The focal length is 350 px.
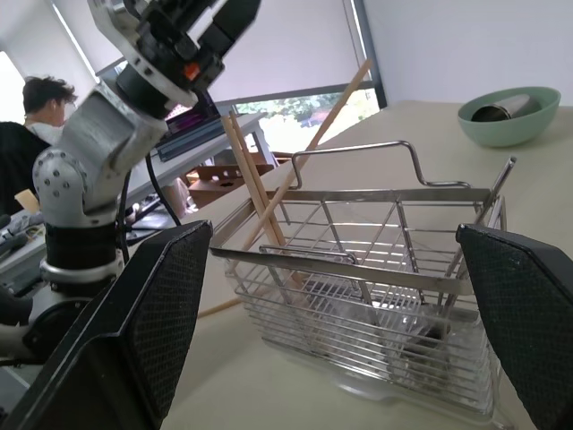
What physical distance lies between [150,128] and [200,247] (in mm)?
206

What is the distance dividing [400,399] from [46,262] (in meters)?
0.316

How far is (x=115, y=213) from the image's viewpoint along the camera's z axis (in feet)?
1.023

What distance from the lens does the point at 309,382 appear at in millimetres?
304

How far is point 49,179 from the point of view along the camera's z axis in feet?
0.880

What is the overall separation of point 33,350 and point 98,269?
8.6 cm

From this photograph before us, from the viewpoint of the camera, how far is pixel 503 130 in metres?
0.493

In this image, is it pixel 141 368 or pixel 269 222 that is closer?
pixel 141 368

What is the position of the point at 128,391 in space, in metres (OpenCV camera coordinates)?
(-0.026, 0.030, 0.060)

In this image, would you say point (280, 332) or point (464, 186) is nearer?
point (464, 186)

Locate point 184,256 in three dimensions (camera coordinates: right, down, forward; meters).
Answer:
(-0.022, 0.009, 0.078)

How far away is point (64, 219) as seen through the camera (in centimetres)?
28.6

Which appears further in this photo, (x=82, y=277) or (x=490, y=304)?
(x=82, y=277)

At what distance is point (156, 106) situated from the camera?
0.865 feet

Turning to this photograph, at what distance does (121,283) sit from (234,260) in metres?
0.198

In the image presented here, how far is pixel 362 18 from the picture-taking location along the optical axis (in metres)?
1.146

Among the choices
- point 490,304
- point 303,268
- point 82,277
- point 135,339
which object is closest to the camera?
point 135,339

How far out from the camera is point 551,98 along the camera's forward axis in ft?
1.723

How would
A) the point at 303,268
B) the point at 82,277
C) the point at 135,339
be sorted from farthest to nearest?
the point at 82,277 > the point at 303,268 > the point at 135,339

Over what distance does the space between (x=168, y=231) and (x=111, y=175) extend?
0.225 m

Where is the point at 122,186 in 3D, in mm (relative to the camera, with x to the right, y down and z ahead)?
(-136, -23, 297)

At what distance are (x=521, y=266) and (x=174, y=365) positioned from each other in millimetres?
74

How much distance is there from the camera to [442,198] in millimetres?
246
